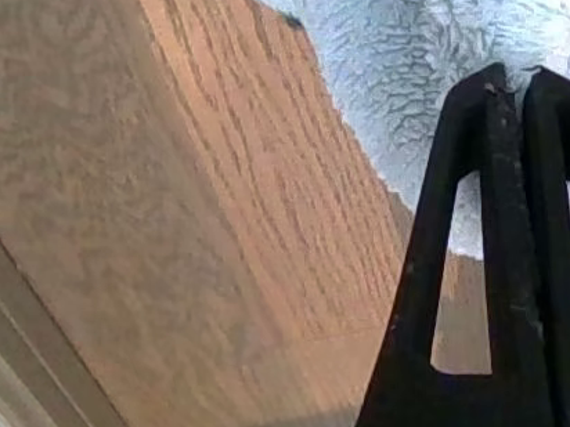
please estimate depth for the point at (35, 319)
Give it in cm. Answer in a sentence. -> The estimated depth of the point at (35, 319) from the camera is 60.8 centimeters.
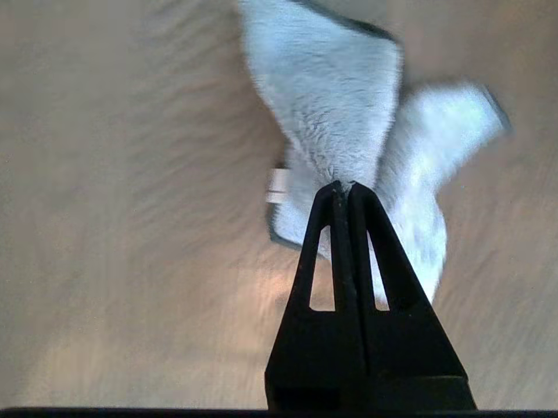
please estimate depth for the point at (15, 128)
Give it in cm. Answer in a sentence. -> The estimated depth of the point at (15, 128) from the camera is 19.1 centimeters.
